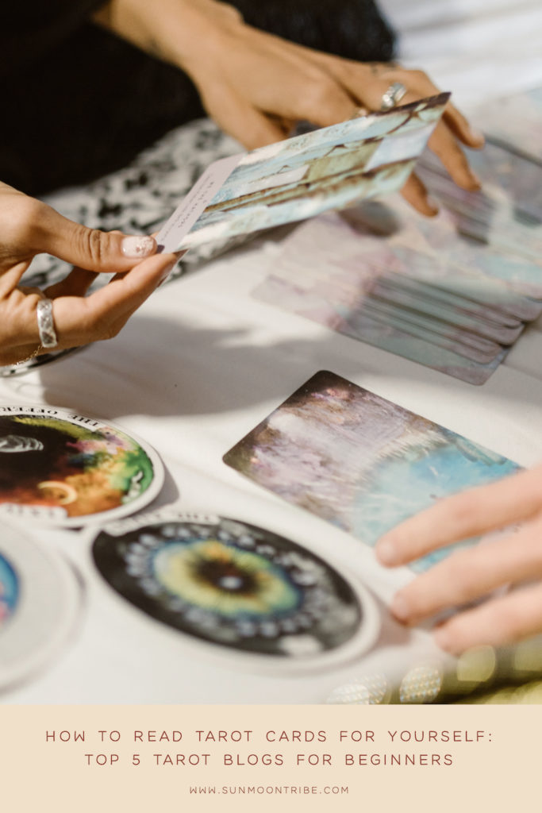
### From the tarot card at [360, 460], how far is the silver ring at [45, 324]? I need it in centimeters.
14.1 cm.

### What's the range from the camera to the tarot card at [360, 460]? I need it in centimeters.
45.6 cm.

